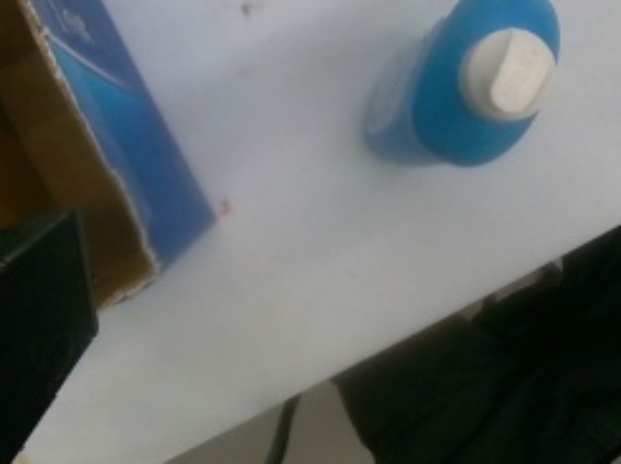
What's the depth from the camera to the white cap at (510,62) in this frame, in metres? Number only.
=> 0.189
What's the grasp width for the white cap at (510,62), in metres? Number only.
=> 0.030
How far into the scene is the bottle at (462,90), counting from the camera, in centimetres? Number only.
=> 20.4
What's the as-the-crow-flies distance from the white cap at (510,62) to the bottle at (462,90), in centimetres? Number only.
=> 2.1
